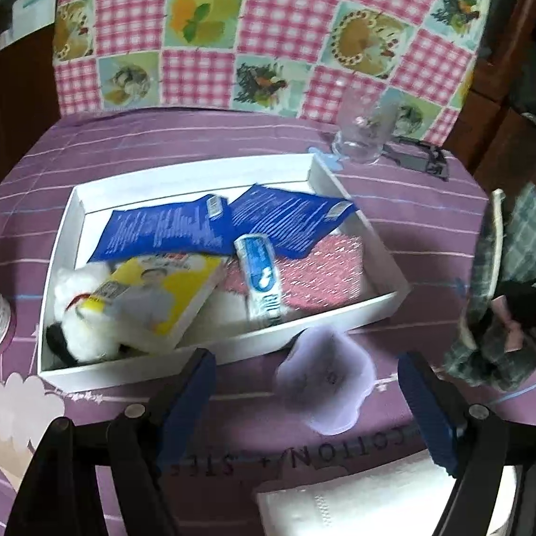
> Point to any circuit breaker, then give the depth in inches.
I don't see any circuit breaker in this image.
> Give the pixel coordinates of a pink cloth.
(x=328, y=269)
